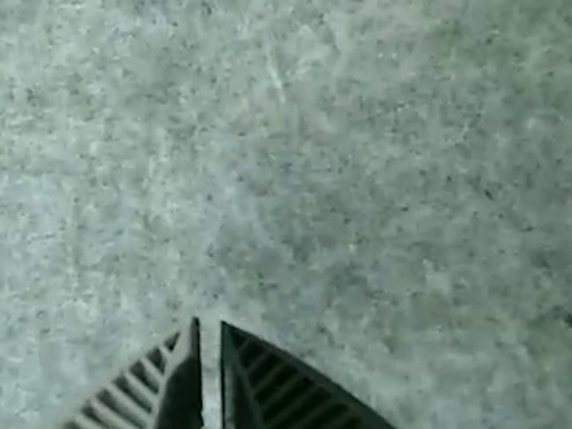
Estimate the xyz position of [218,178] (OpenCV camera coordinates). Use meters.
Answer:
(-0.012, -0.007, 0.131)

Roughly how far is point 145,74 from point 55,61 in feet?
0.058

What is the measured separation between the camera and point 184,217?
13.2cm

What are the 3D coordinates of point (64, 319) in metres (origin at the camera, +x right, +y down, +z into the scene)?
(-0.042, 0.020, 0.134)

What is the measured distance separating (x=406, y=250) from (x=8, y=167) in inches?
3.02

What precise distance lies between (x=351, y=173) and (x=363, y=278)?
0.063 ft

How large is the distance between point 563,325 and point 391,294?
0.031 m

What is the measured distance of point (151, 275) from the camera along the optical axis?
0.435 feet

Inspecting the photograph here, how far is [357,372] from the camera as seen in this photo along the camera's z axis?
13.1cm

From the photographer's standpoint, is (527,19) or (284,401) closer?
(284,401)

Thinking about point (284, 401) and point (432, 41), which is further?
point (432, 41)

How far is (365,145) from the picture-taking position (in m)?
0.130

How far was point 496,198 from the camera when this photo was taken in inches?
5.07

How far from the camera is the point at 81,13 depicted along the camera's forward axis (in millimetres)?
133

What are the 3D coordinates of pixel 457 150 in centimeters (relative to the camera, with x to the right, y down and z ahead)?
(3.1, -1.2, 12.9)

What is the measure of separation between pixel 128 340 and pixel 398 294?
0.168 ft

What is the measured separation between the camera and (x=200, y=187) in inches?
5.18

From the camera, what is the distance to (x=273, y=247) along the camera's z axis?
5.16 inches

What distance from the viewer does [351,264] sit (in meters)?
0.130
